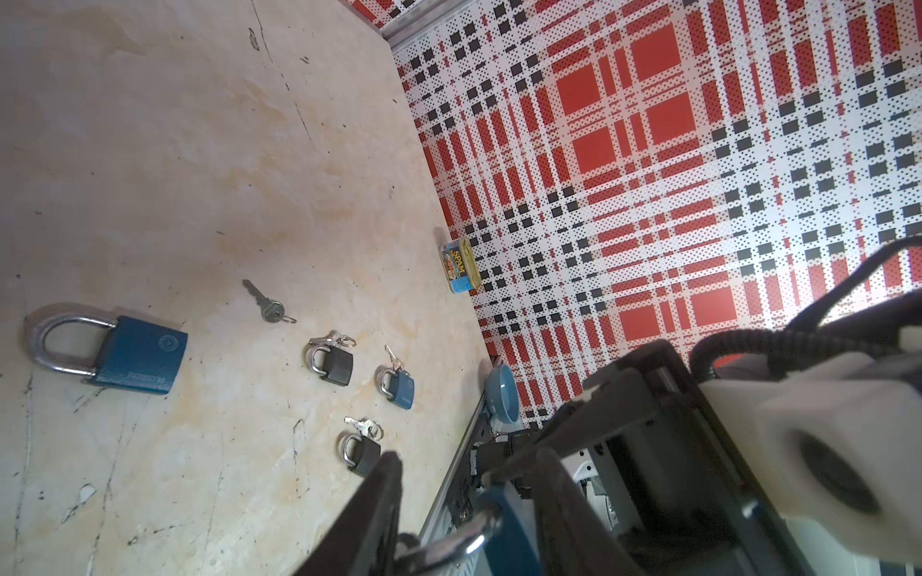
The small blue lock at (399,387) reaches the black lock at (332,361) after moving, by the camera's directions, 5.0 centimeters to the left, 4.7 centimeters up and 8.0 centimeters back.
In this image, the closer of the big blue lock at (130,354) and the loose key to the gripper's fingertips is the big blue lock.
